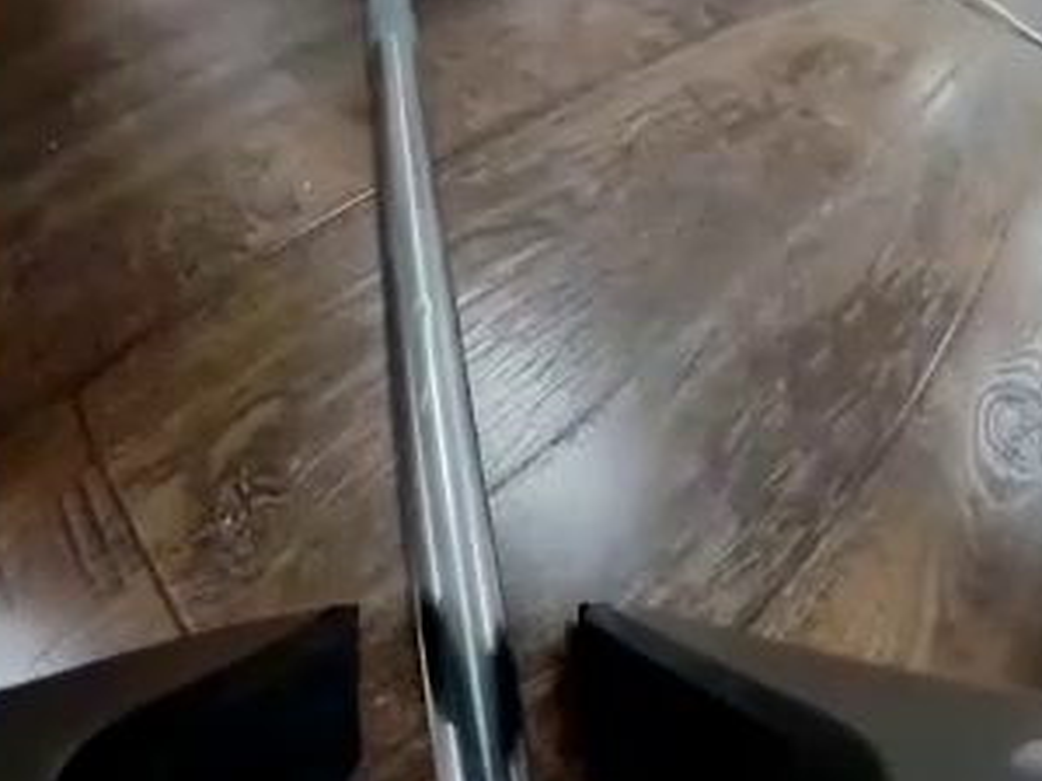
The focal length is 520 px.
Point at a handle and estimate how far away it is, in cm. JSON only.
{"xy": [412, 291], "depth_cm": 14.8}
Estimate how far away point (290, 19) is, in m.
0.221
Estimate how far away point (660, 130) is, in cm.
18.3
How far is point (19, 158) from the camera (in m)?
0.183
